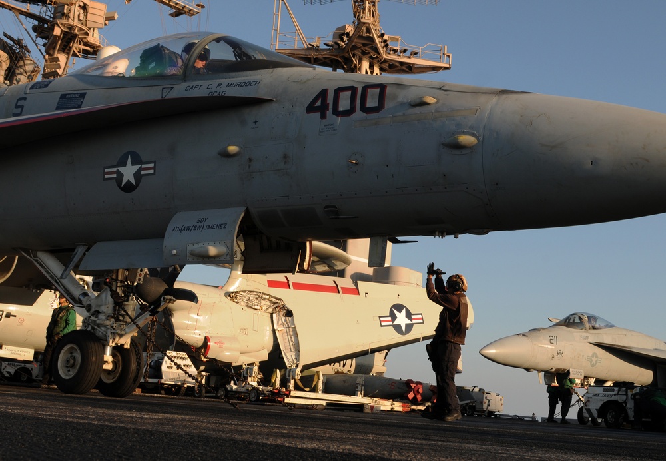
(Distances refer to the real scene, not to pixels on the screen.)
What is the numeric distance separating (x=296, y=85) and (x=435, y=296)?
276 centimetres

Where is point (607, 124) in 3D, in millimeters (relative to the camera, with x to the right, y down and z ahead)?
(2404, -926, 6484)

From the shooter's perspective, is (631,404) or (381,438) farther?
(631,404)

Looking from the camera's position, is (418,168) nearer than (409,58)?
Yes

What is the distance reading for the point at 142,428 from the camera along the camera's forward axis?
4512 mm

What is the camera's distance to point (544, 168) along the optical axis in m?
6.58

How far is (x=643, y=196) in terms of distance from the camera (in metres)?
6.36

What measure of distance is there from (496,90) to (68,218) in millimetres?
5286

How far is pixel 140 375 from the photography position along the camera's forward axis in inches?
385

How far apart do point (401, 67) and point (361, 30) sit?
3.34 m

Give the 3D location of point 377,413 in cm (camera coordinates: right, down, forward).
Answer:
(98, 404, 1634)

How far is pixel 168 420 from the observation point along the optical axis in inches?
212

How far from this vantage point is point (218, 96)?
27.0 ft

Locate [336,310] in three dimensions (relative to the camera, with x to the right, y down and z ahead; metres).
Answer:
(0.11, 2.38, 22.08)

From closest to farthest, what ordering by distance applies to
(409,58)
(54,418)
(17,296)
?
(54,418)
(17,296)
(409,58)

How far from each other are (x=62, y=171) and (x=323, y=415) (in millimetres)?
4898

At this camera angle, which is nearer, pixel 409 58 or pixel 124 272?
pixel 124 272

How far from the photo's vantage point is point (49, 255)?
32.3 feet

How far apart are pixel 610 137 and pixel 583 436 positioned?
12.8 feet

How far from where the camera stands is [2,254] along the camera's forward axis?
10.2 metres

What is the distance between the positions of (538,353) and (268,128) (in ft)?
47.4

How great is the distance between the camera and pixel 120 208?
8680 mm

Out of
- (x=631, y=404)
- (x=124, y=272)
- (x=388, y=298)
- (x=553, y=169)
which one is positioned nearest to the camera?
(x=553, y=169)
